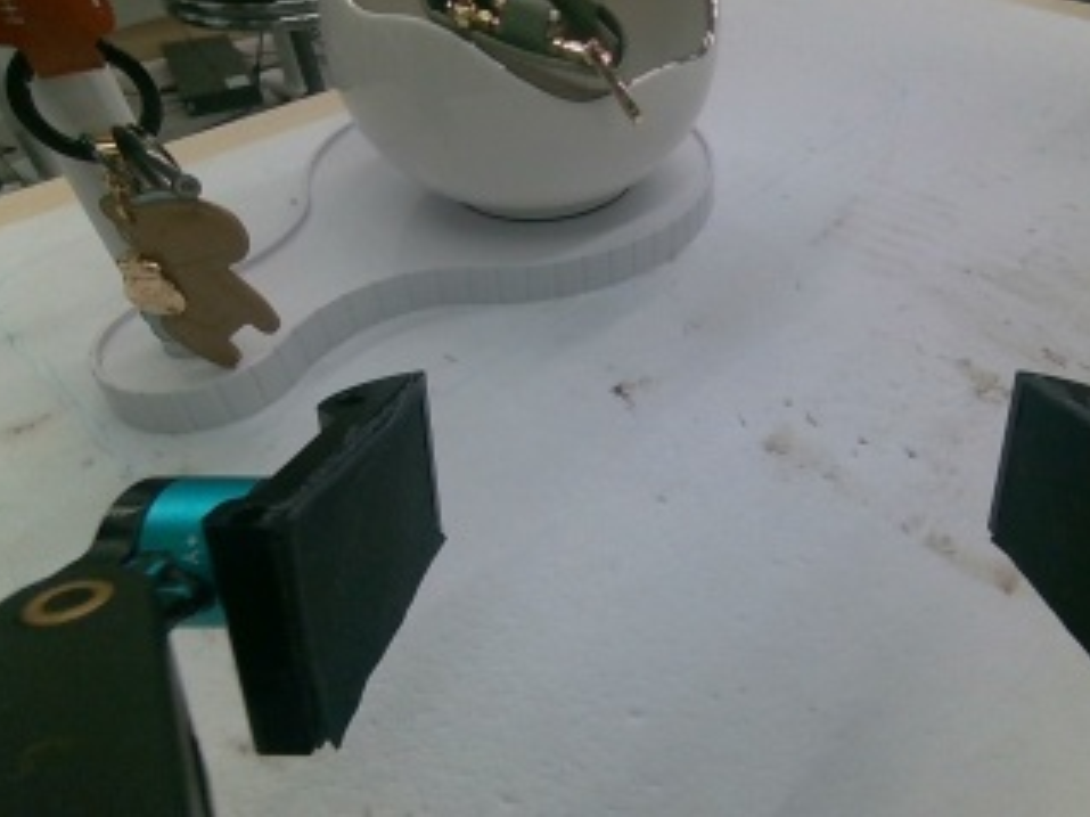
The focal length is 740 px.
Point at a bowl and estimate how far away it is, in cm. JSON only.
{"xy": [514, 114], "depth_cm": 22.2}
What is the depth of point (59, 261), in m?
0.28
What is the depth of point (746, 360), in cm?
24.3
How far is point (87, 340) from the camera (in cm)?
24.5
